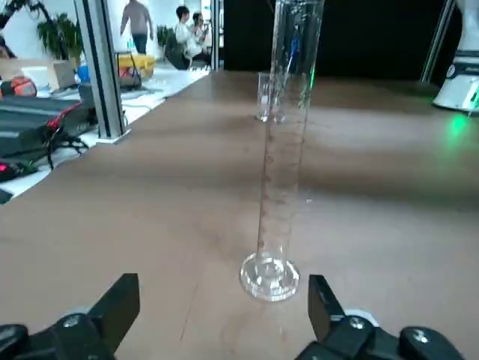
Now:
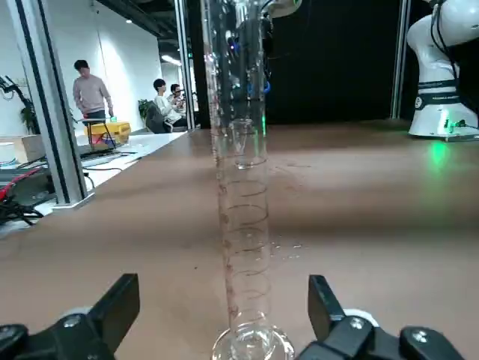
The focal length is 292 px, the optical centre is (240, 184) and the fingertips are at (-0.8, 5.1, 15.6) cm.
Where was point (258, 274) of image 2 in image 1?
[285, 220]
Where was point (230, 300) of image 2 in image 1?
[260, 236]
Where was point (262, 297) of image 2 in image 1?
[283, 237]
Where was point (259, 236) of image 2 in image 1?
[290, 193]
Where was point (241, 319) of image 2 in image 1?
[265, 249]
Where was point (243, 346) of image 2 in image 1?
[263, 268]
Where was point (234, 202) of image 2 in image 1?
[276, 159]
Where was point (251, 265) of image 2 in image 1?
[281, 213]
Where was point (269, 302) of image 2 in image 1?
[288, 241]
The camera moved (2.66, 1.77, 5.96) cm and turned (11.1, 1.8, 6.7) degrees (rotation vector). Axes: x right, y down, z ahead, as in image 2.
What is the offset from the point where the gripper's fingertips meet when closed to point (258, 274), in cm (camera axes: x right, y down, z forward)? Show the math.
Same point in image 1: (285, 220)
Lens distortion: small
With the camera's turn undone = (285, 220) rotated by (-11.1, -1.8, -6.7) degrees = (285, 274)
Disparity in x = 285 - 258 = 27 px
Pixels from centre = 285 - 240 = 45 px
Depth = (focal length * move right - pixels from centre * move ahead) / disparity = (292 * 2.66 - 45 * 5.96) / 27 = (776.72 - 268.2) / 27 = 508.52 / 27 = 18.8 cm
Right of the camera = (x - centre x) * depth / focal length = (258 - 240) * 18.8 / 292 = 1.2 cm
Down from the camera = (y - centre y) * depth / focal length = (274 - 184) * 18.8 / 292 = 5.8 cm
Offset = (right, down, depth) - fingertips = (1.2, 5.8, 18.8) - (-0.8, 5.1, 15.6) = (2.0, 0.7, 3.2) cm
Is that point where the fingertips would close? no
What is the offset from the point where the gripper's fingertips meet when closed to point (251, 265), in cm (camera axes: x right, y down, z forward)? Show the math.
Same point in image 1: (281, 213)
Lens distortion: small
With the camera's turn undone = (281, 213) rotated by (-11.1, -1.8, -6.7) degrees = (280, 267)
Disparity in x = 280 - 251 = 29 px
Pixels from centre = 280 - 240 = 40 px
Depth = (focal length * move right - pixels from centre * move ahead) / disparity = (292 * 2.66 - 40 * 5.96) / 29 = (776.72 - 238.4) / 29 = 538.32 / 29 = 18.6 cm
Right of the camera = (x - centre x) * depth / focal length = (251 - 240) * 18.6 / 292 = 0.7 cm
Down from the camera = (y - centre y) * depth / focal length = (265 - 184) * 18.6 / 292 = 5.2 cm
Offset = (right, down, depth) - fingertips = (0.7, 5.2, 18.6) - (-0.8, 5.1, 15.6) = (1.5, 0.1, 3.0) cm
Is that point where the fingertips would close? no
